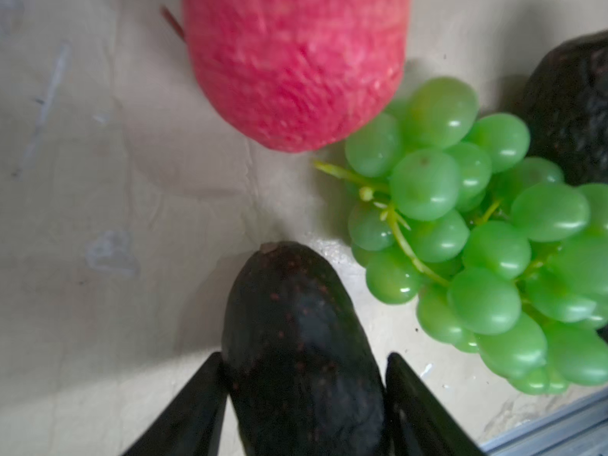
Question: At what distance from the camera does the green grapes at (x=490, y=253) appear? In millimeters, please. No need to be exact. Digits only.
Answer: 80

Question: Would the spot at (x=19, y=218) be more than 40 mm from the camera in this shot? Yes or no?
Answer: Yes.

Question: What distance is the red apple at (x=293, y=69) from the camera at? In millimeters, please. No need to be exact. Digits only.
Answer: 47

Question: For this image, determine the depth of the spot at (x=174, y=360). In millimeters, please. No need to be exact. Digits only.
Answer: 109

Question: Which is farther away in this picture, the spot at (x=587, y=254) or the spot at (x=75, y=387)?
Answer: spot at (x=75, y=387)

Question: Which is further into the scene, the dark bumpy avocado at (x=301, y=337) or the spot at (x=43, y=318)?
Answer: spot at (x=43, y=318)

